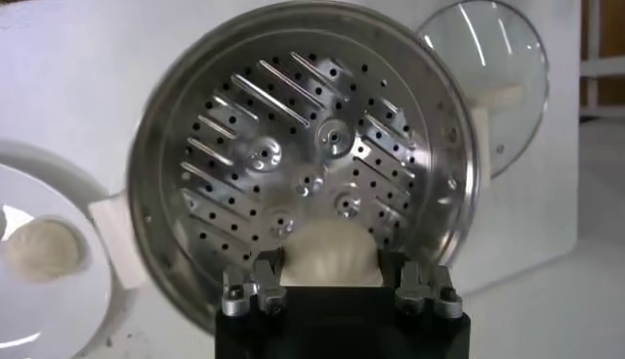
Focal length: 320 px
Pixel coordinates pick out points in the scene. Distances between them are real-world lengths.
Euclidean distance the spot at pixel column 388, row 213 to the spot at pixel column 208, row 292 - 7.7 inches
Euclidean distance the spot at pixel column 313, row 15 to the spot at pixel column 448, row 194 - 8.1 inches
Euclidean distance the spot at pixel column 602, row 42 to the spot at pixel column 479, row 307 - 46.6 inches
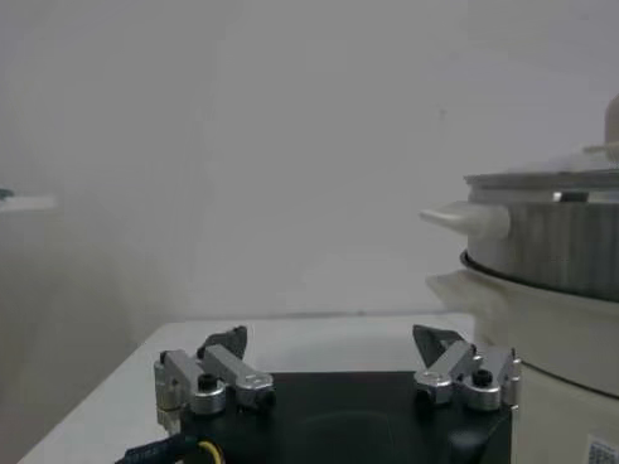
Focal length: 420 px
Euclidean distance the spot at pixel column 492, row 324 to the steamer @ column 609, row 265 - 3.6 inches
Euclidean distance the spot at pixel column 450, row 184 to the spot at pixel column 450, row 149 - 2.2 inches
Euclidean distance the spot at pixel column 13, row 144 to the spot at pixel column 299, row 135 - 17.7 inches
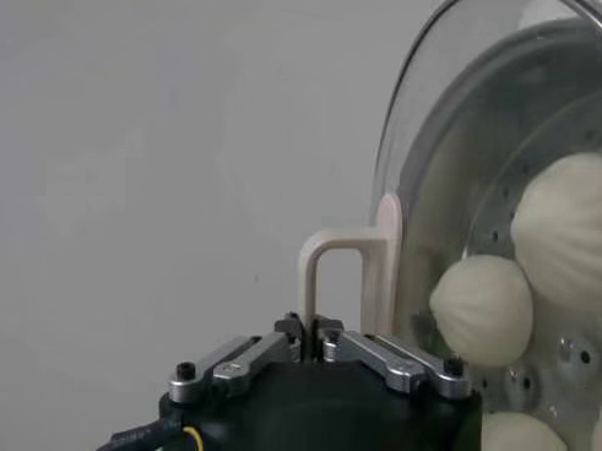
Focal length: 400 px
Euclidean distance the spot at pixel column 302, row 234 to the spot at pixel column 96, row 275 - 11.0 inches
Euclidean distance the spot at pixel column 358, row 177 to the spot at pixel column 104, row 299 - 14.9 inches
Euclidean distance the spot at pixel column 178, row 49 to the spot at pixel column 173, row 234 - 9.4 inches
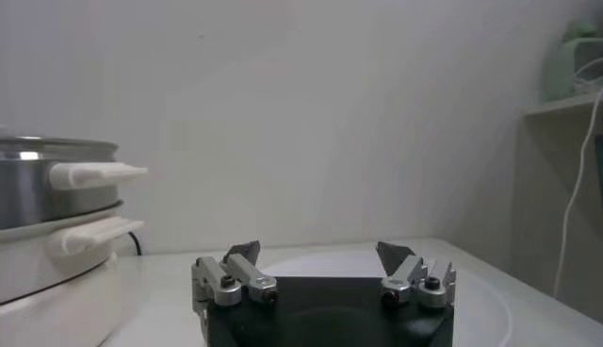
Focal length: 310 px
Euclidean distance the steamer @ column 47, row 189 to the spot at pixel column 193, row 92 - 17.5 inches
Euclidean distance the spot at pixel column 55, row 314 to the spot at pixel column 123, row 329 - 4.8 inches
Euclidean distance the spot at pixel column 519, row 263 to the spot at pixel column 261, row 179 - 26.4 inches
